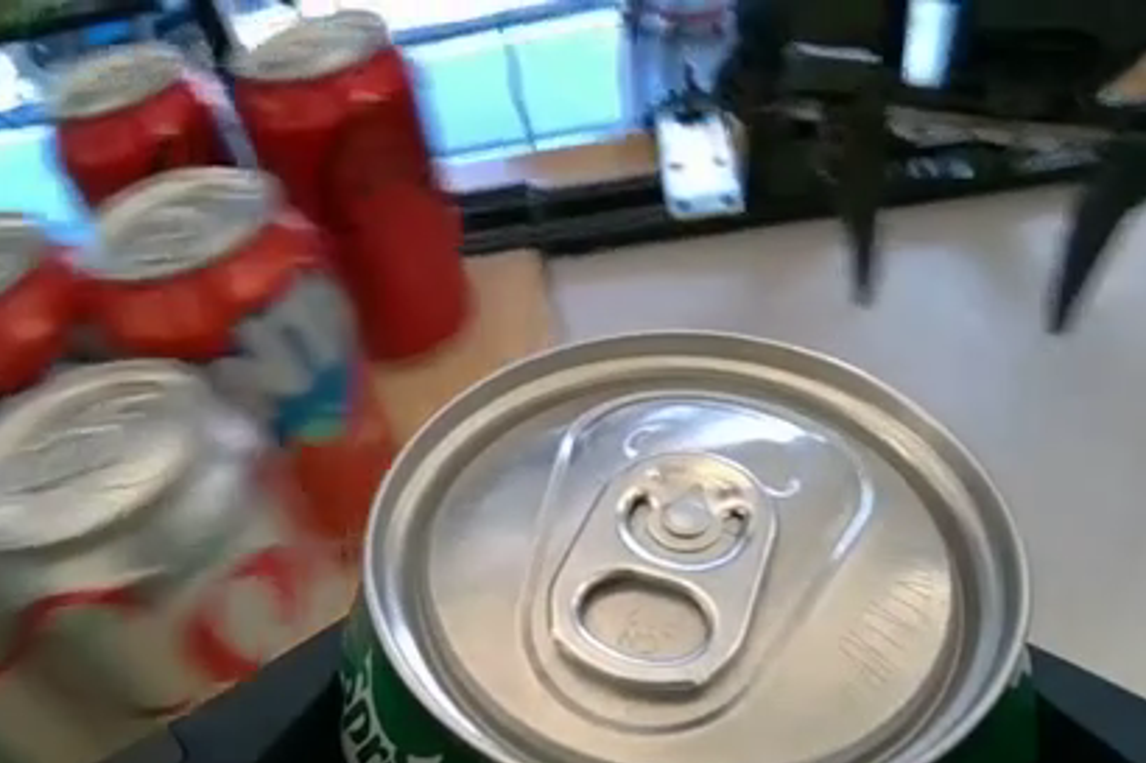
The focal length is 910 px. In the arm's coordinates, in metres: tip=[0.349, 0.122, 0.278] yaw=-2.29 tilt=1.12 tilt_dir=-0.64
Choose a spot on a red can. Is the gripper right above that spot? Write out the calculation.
Red can: at (138, 107)
Where the gripper would land: (617, 670)
Error right in the image ≈ -0.148 m
Error up in the image ≈ 0.249 m
Image right, in the arm's axes = (cos(yaw), sin(yaw)) = (cos(-2.29), sin(-2.29)) = (-0.659, -0.752)
Image up, in the arm's axes = (-sin(yaw), cos(yaw)) = (0.752, -0.659)
Move = error right × image right + error up × image up = -0.148 × (-0.659, -0.752) + 0.249 × (0.752, -0.659) = (0.285, -0.053) m
New position = tip + move = (0.349, 0.122) + (0.285, -0.053) = (0.634, 0.069) m
Distance to move = √(0.285² + (-0.053)²) = 0.290 m
Lined up (within 0.02 m)? 0.290 ≥ 0.02, so no
